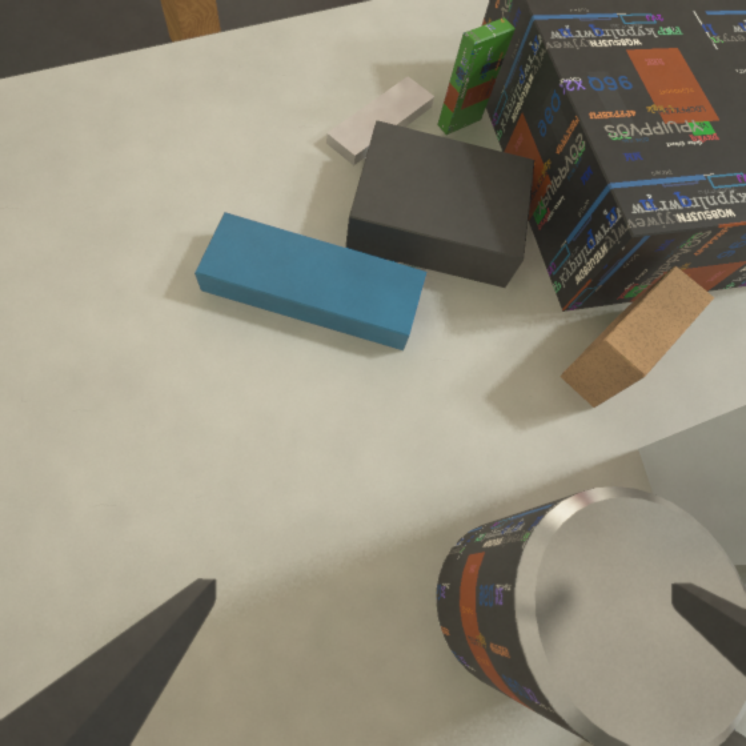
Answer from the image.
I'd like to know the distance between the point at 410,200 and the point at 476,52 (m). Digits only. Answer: 0.099
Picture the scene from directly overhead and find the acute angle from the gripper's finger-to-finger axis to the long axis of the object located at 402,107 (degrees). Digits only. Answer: 48
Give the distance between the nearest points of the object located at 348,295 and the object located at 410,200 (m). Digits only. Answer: 0.012
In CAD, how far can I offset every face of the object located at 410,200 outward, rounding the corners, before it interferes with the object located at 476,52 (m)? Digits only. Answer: 0.036
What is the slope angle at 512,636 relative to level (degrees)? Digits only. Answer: 90
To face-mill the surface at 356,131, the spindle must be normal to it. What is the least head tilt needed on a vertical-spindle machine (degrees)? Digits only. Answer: 0
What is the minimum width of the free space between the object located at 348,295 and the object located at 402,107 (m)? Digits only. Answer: 0.077
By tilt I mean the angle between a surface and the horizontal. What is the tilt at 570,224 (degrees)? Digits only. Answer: 90
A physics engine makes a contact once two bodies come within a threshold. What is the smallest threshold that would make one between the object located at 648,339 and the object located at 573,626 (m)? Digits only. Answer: 0.079
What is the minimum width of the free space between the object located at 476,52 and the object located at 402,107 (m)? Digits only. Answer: 0.014
